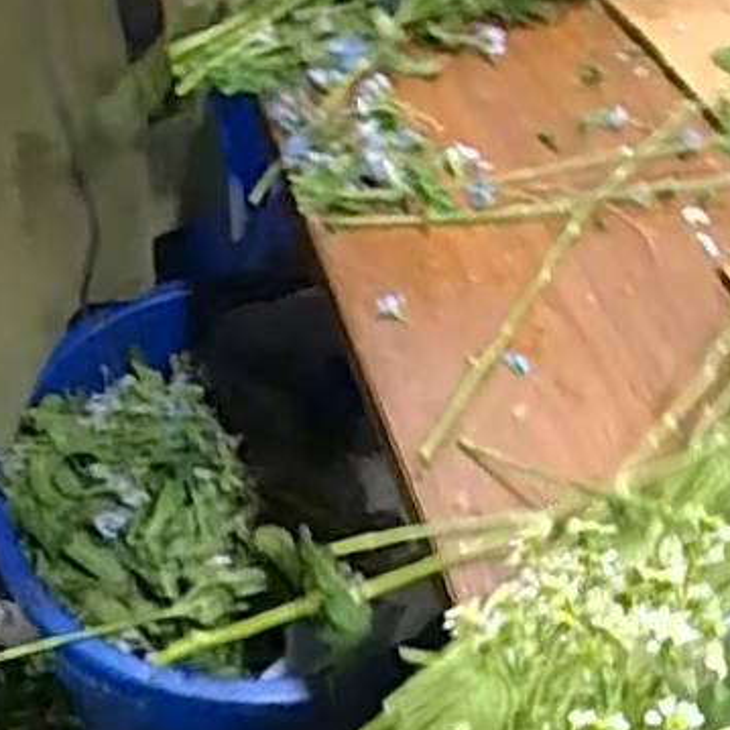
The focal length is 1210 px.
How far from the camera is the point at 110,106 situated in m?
0.823

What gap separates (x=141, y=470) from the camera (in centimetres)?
104.8

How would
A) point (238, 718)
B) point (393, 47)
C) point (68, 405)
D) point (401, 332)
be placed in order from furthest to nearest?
1. point (238, 718)
2. point (68, 405)
3. point (393, 47)
4. point (401, 332)

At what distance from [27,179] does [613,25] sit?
1.746 feet

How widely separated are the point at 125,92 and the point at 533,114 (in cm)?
35.8

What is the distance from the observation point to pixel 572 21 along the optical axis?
3.573ft

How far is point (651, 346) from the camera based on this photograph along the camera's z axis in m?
0.859

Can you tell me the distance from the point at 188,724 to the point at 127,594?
376 mm

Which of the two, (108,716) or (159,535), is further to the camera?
(108,716)

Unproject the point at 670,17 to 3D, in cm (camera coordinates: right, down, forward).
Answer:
(27.8, -31.7, 109.6)

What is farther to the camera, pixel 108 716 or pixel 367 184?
pixel 108 716

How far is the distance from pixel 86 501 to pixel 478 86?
1.574ft

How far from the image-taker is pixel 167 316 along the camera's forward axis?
1.199 metres

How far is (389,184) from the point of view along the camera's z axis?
2.926 feet

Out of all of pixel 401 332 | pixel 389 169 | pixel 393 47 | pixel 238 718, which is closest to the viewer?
pixel 401 332

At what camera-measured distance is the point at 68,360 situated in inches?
45.68

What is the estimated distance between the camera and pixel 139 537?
3.352 ft

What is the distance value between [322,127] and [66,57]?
0.648 ft

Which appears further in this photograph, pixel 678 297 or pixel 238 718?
pixel 238 718

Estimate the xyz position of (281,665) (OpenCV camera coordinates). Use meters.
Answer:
(-0.064, 0.232, 0.941)

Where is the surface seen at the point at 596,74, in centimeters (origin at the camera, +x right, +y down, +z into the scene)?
(19.9, -25.0, 103.4)

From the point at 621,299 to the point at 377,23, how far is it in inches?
12.19

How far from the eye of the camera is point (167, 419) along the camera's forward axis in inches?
42.30
